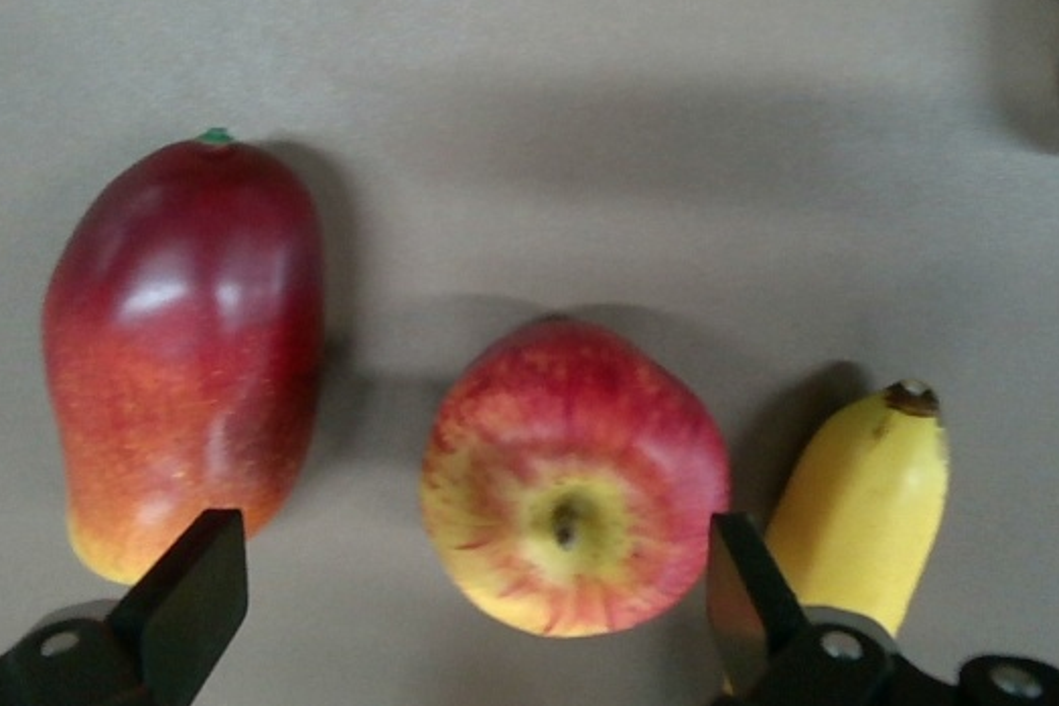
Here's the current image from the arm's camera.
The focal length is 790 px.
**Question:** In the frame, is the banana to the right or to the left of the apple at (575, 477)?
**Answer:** Right

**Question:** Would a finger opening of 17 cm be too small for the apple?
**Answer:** No

